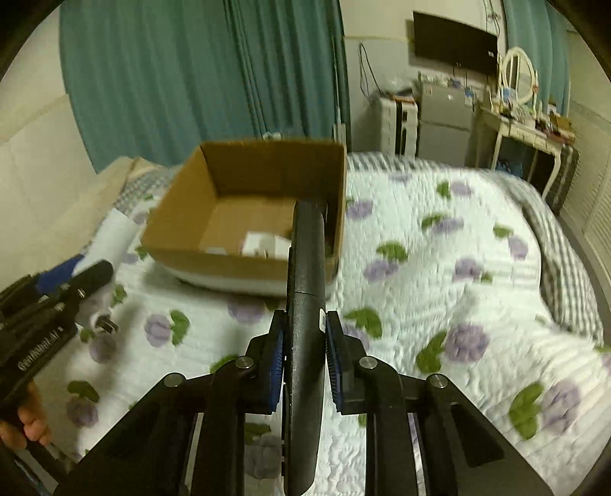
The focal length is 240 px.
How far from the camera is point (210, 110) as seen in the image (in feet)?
4.48

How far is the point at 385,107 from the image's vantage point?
126.7 centimetres

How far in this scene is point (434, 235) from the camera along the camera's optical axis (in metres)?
0.28

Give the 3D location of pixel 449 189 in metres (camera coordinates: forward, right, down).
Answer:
(0.343, 0.251, -0.116)

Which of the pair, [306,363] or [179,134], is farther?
[179,134]

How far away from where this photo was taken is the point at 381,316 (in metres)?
0.23

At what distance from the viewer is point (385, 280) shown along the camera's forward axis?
0.879ft

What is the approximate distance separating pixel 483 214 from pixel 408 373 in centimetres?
26.7

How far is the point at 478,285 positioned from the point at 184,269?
335mm

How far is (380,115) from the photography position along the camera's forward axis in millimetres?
1341

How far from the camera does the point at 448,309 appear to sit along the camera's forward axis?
0.692 ft

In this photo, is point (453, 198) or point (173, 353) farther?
point (453, 198)

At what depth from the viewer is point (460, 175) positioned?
35.8cm

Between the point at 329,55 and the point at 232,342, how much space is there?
7.035ft

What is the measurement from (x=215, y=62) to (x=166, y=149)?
86.8cm

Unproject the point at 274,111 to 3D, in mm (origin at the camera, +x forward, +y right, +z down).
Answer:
(1884, -279, -1342)

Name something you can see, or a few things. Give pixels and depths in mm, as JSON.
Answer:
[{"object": "brown cardboard box", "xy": [243, 213], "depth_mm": 367}, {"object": "floral quilted bed", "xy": [439, 267], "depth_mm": 233}, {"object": "plastic remote control", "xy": [308, 305], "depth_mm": 108}]

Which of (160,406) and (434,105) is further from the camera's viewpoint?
(434,105)
